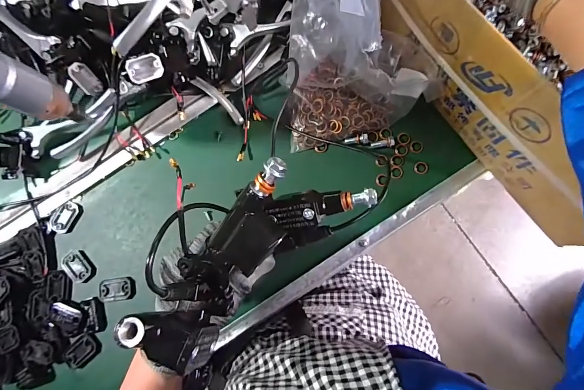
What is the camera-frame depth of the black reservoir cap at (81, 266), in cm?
43.1
